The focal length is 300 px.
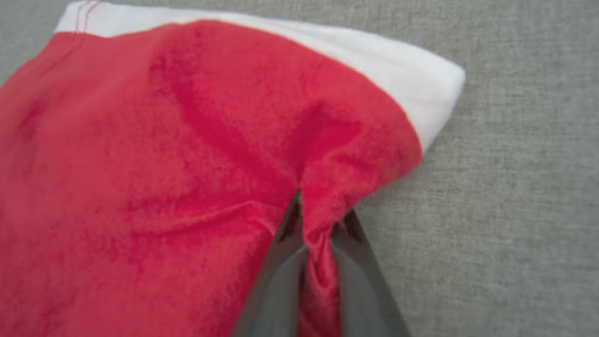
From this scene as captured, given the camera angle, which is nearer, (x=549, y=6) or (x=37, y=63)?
(x=549, y=6)

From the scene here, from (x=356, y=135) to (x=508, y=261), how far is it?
0.054 metres

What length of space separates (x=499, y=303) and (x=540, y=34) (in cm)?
8.5

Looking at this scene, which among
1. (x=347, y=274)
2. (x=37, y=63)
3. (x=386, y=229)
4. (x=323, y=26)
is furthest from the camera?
(x=37, y=63)

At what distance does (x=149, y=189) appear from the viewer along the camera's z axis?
0.361 feet

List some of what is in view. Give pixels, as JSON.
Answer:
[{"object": "garment", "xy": [97, 198]}]

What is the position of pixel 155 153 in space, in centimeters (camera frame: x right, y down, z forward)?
(-5.2, -0.5, 11.1)

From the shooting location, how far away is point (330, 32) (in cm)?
10.9

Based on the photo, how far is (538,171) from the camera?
0.084 m

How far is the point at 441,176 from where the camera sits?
3.61 inches

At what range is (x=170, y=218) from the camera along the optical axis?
10.9 cm

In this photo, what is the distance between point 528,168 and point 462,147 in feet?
0.061

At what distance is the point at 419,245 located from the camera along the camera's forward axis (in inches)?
3.48

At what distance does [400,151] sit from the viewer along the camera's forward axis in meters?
0.085

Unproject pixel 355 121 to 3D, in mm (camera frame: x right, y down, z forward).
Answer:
(16, -13, 84)

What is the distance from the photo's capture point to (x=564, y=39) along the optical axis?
92mm

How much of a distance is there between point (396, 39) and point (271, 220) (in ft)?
0.256

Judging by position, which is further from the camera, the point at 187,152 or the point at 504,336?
the point at 187,152
